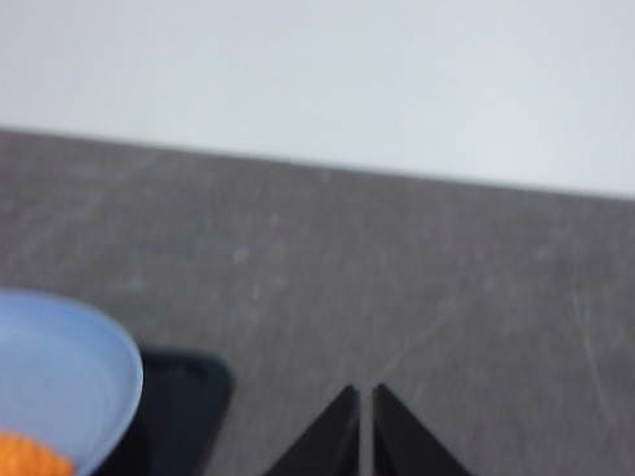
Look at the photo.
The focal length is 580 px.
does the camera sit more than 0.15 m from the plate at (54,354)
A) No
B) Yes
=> B
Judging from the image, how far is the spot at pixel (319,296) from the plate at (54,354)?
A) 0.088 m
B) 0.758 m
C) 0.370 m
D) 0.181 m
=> D
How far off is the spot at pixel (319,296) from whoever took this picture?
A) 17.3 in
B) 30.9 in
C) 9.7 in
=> A
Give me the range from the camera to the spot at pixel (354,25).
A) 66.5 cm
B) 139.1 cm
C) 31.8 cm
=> A
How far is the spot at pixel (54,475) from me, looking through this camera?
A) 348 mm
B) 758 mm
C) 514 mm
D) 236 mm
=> D
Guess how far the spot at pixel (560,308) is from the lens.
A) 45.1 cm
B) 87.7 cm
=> A
